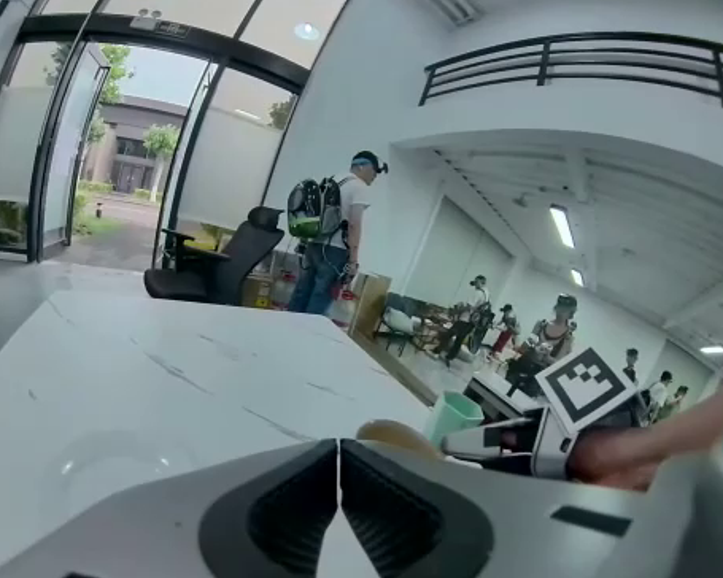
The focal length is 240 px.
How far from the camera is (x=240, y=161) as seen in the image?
7.626ft

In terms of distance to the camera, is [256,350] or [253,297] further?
[253,297]

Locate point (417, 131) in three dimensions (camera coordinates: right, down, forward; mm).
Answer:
(644, -1788, 2511)

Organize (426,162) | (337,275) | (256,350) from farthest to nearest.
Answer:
(426,162), (337,275), (256,350)

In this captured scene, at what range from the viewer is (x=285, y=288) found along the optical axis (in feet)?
7.39

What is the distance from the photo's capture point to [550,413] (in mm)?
159

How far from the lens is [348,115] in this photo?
2550mm

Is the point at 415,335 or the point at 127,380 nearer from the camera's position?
the point at 127,380

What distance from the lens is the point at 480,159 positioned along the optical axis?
277.9 cm

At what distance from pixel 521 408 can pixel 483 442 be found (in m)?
1.59

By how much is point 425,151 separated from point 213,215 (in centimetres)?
281.5

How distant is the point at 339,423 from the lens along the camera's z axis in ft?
1.02

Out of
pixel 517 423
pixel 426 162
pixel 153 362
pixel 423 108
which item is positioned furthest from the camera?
pixel 426 162

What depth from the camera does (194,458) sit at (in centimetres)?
17.0

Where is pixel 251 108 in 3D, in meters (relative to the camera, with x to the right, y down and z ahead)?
(-1.126, -2.015, 2.193)

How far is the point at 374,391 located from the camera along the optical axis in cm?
43.0

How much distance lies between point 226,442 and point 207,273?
4.016 ft

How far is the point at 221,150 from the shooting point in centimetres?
218.2

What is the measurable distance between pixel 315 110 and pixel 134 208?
93.39 inches

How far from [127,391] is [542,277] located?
18.684 ft

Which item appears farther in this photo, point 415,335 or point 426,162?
point 415,335

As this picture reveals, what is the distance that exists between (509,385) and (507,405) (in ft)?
0.93

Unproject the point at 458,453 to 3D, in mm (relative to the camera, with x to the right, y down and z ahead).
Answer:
(108, 172, 214)
